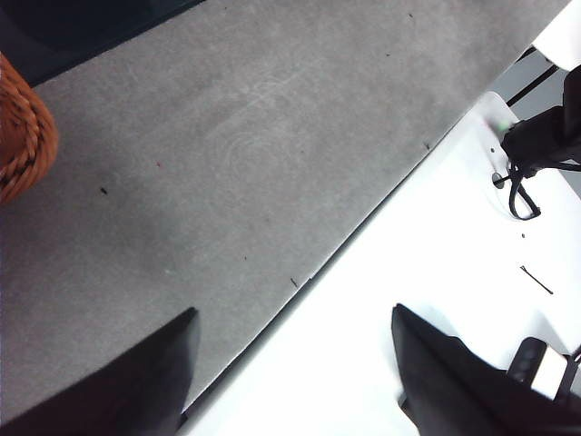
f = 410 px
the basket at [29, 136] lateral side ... Left.
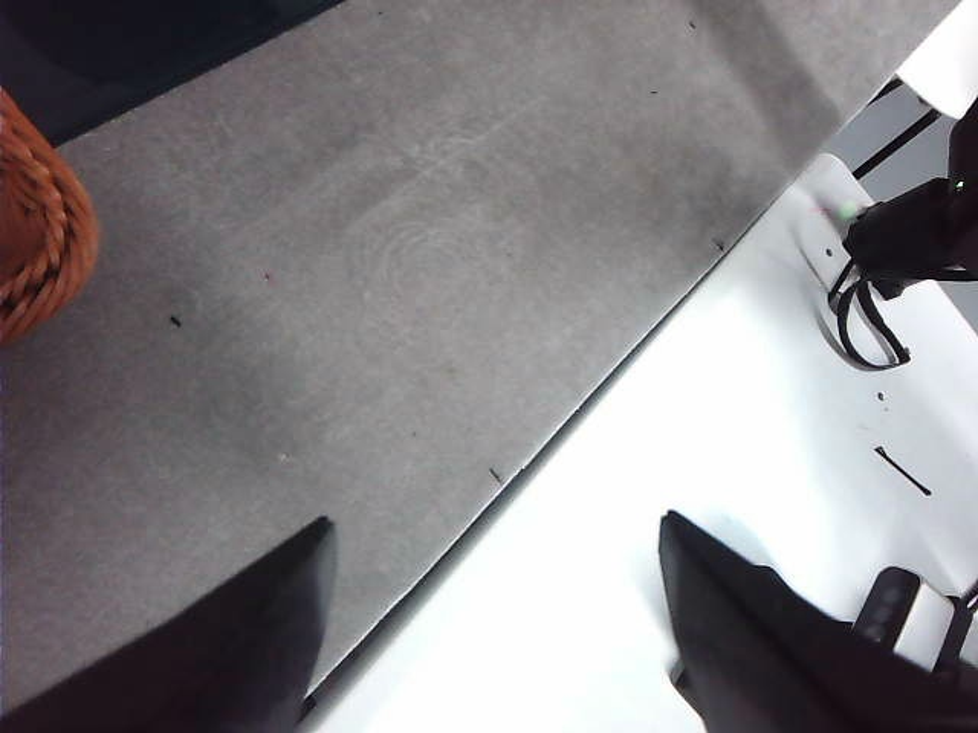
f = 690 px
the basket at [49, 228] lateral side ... Left.
